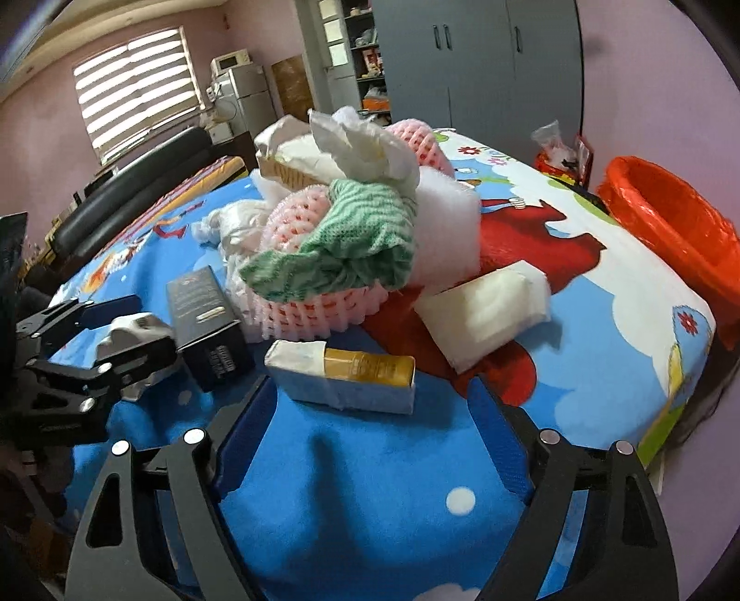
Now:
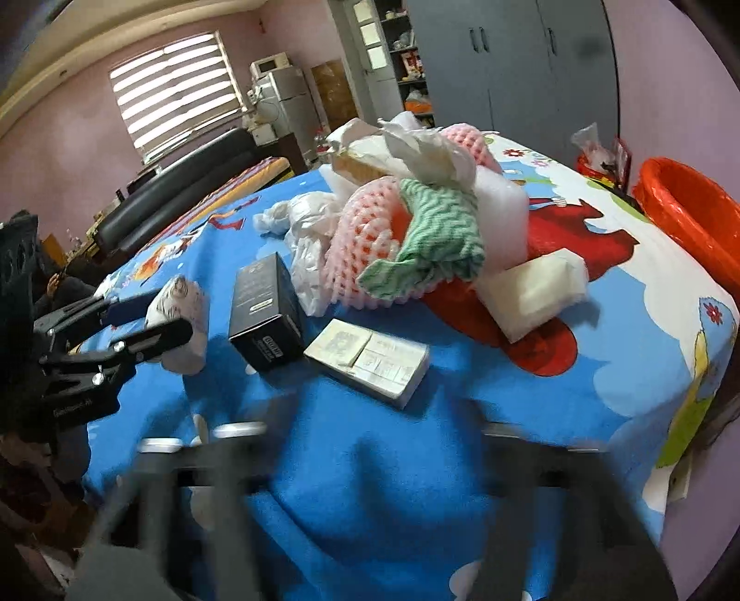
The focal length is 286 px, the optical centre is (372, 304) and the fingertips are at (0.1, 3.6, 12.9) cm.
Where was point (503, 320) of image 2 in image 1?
[449, 348]
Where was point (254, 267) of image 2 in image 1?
[187, 280]
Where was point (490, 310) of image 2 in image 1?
[433, 335]
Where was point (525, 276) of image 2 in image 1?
[476, 295]
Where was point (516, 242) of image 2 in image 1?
[465, 249]
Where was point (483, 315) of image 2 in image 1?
[426, 341]
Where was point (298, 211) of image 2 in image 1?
[227, 224]
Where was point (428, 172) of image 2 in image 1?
[359, 166]
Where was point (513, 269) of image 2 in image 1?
[462, 286]
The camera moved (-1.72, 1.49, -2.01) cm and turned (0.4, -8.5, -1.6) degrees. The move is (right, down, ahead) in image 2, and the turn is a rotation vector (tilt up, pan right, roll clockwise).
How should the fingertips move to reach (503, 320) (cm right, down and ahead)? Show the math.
In image 1: (449, 348)
Lens distortion: small
Corrected for the turn = (449, 348) rotated by (-0.4, 8.5, 1.6) degrees = (495, 355)
Disparity in y = 355 - 320 = 35 px
Pixels from centre = 355 - 304 = 51 px
Depth = (focal length * move down - pixels from centre * move ahead) / disparity = (286 * 1.49 - 51 * (-2.01)) / 35 = (426.14 - (-102.51)) / 35 = 528.65 / 35 = 15.1 cm
Right of the camera ~ 7.5 cm
Down from the camera ~ 0.9 cm
From the fingertips = (right, down, depth) - fingertips = (7.5, 0.9, 15.1) - (0.1, 3.6, 12.9) = (7.4, -2.7, 2.2) cm
Would the fingertips close on that exact spot? no
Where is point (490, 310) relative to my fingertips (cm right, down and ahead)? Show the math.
In image 1: (433, 335)
Lens distortion: small
Corrected for the turn = (433, 335) rotated by (-0.4, 8.5, 1.6) degrees = (478, 341)
Disparity in y = 341 - 310 = 31 px
Pixels from centre = 341 - 304 = 37 px
Depth = (focal length * move down - pixels from centre * move ahead) / disparity = (286 * 1.49 - 37 * (-2.01)) / 31 = (426.14 - (-74.37)) / 31 = 500.51 / 31 = 16.1 cm
Right of the camera ~ 7.1 cm
Down from the camera ~ 0.3 cm
From the fingertips = (right, down, depth) - fingertips = (7.1, 0.3, 16.1) - (0.1, 3.6, 12.9) = (7.0, -3.3, 3.2) cm
Would the fingertips close on that exact spot? no
